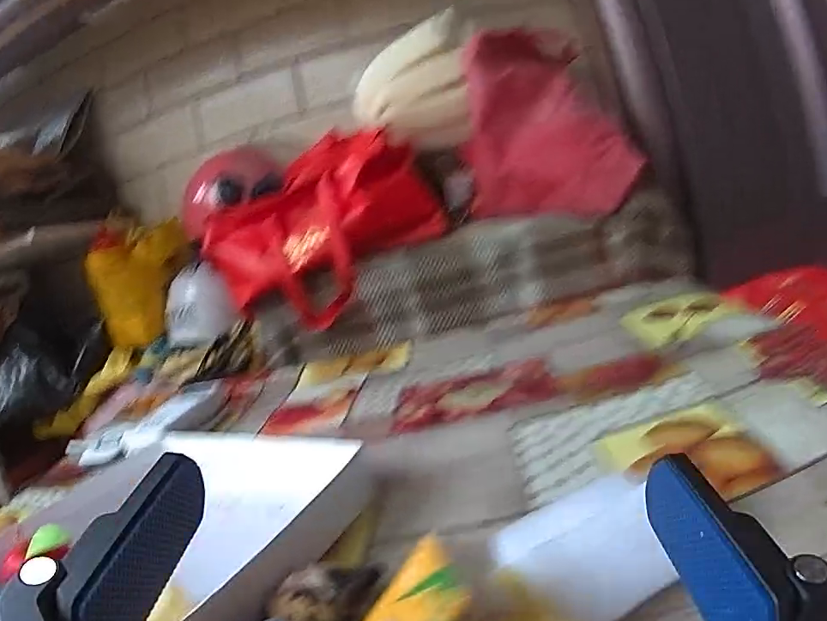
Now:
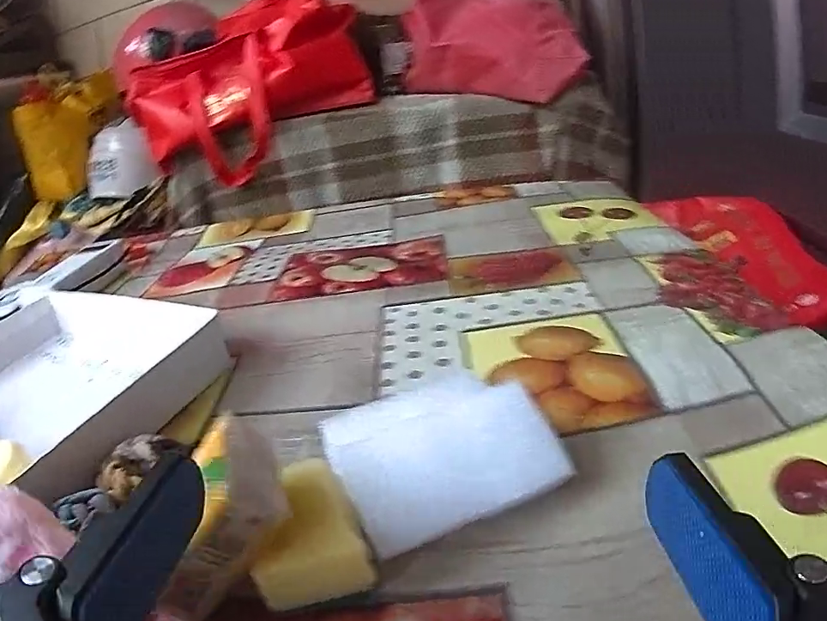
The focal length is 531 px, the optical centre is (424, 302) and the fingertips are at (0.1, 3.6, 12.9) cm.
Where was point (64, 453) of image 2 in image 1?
[233, 591]
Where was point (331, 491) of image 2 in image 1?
[529, 590]
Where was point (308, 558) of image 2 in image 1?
out of view
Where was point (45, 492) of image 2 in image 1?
out of view
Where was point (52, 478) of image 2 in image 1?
[222, 615]
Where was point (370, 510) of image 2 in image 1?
[568, 600]
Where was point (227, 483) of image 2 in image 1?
[465, 587]
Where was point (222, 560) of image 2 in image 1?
out of view
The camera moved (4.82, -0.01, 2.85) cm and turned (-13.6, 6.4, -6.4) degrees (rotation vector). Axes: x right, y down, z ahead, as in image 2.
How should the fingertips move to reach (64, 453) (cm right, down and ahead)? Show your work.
Same point in image 1: (233, 591)
Lens distortion: too large to triangulate
Estimated depth ≈ 22.0 cm
Right of the camera ≈ -18.7 cm
Down from the camera ≈ 7.8 cm
From the fingertips = (right, down, depth) - fingertips = (-18.7, 7.8, 22.0) - (0.1, 3.6, 12.9) = (-18.8, 4.2, 9.1) cm
Would the fingertips close on that exact spot? no
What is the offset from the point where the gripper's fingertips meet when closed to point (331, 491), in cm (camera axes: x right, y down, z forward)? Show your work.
Same point in image 1: (529, 590)
Lens distortion: too large to triangulate
Estimated depth ≈ 20.0 cm
Right of the camera ≈ -3.7 cm
Down from the camera ≈ 7.5 cm
From the fingertips = (right, down, depth) - fingertips = (-3.7, 7.5, 20.0) - (0.1, 3.6, 12.9) = (-3.8, 3.9, 7.1) cm
Would the fingertips close on that exact spot? no
